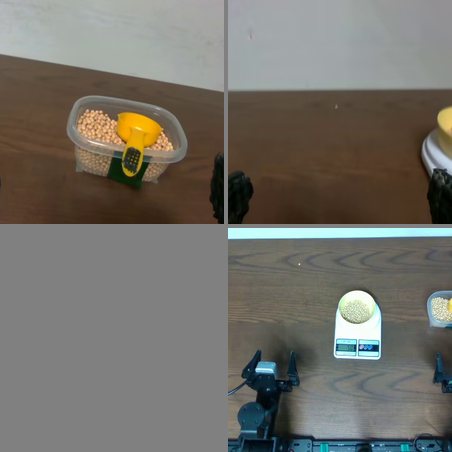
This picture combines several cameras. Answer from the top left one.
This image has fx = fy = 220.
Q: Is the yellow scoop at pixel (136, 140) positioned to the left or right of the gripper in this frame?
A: right
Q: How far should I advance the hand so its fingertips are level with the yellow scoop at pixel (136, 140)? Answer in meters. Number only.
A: 0.155
